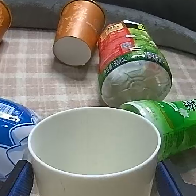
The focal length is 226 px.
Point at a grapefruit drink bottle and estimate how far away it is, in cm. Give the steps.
Position in the image: (132, 66)
Edge pixels: (98, 67), (164, 56)
Apparent span = √((164 − 98)² + (67 − 56)²) = 67 px
Actual span ≈ 7.1 cm
Depth = focal length × actual span ÷ apparent span = 226 × 7.1 ÷ 67 = 23.9 cm
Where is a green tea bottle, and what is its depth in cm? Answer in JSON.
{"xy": [176, 125], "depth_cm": 19.8}
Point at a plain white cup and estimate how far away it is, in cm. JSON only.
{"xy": [95, 183], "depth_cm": 8.9}
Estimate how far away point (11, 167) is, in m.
0.141
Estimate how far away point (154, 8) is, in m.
0.398
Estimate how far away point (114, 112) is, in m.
0.142
